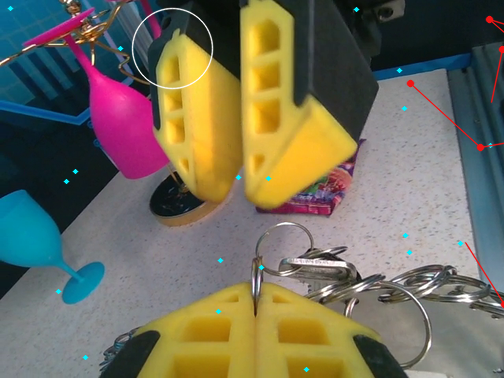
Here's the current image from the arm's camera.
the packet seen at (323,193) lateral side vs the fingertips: Right
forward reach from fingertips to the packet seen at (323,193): 29.3 centimetres
